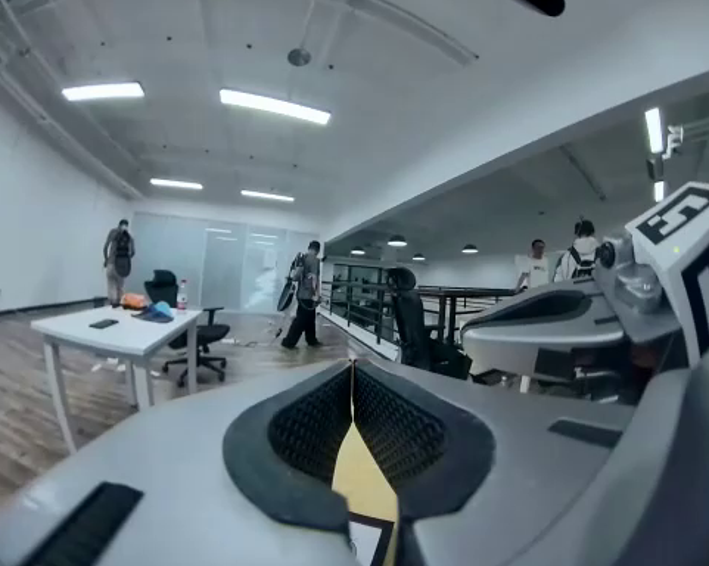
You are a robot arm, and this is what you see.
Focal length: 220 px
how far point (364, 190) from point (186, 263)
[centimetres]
472.4 cm
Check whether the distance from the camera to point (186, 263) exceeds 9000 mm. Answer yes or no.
no
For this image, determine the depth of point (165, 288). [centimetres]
190.8 cm
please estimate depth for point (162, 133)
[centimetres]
302.7 cm
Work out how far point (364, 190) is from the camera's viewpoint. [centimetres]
400.2 cm
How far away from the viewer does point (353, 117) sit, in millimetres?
2999 mm
